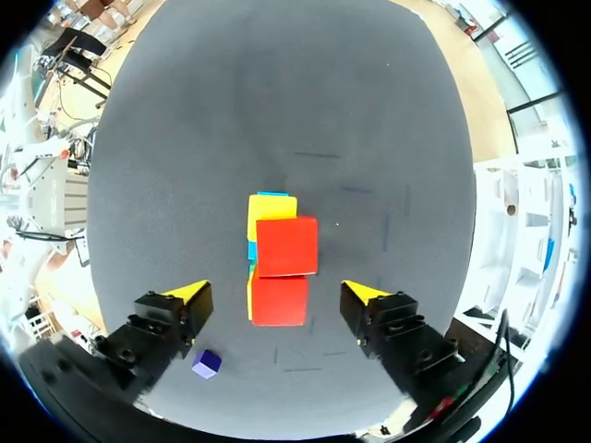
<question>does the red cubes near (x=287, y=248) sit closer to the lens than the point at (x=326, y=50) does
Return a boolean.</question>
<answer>True</answer>
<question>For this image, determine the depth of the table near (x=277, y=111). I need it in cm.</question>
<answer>It's roughly 20.8 centimetres from the lens.</answer>
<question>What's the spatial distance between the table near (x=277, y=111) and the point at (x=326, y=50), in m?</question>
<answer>Somewhere around 0.138 metres.</answer>
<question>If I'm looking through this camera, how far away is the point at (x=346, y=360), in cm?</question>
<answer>It's about 22.7 centimetres away.</answer>
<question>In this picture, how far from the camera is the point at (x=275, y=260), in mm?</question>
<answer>Roughly 97 millimetres.</answer>
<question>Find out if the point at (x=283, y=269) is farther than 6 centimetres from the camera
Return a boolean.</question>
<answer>True</answer>
